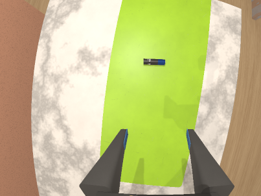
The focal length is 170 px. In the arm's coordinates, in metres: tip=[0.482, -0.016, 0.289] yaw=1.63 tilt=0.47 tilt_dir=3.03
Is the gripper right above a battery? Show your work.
Battery: at (153, 61)
Going straight down, the gripper lands at: (149, 108)
Gap right in the image ≈ 0.010 m
Gap up in the image ≈ 0.109 m
Image right, in the arm's axes = (cos(yaw), sin(yaw)) = (cos(1.63), sin(1.63)) = (-0.059, 0.998)
Image up, in the arm's axes = (-sin(yaw), cos(yaw)) = (-0.998, -0.059)
Move = gap right × image right + gap up × image up = 0.010 × (-0.059, 0.998) + 0.109 × (-0.998, -0.059) = (-0.109, 0.004) m
Target = tip + move = (0.482, -0.016) + (-0.109, 0.004) = (0.373, -0.012) m
Length of the move = √((-0.109)² + 0.004²) = 0.109 m
Lined up (within 0.02 m)? 0.109 ≥ 0.02, so no
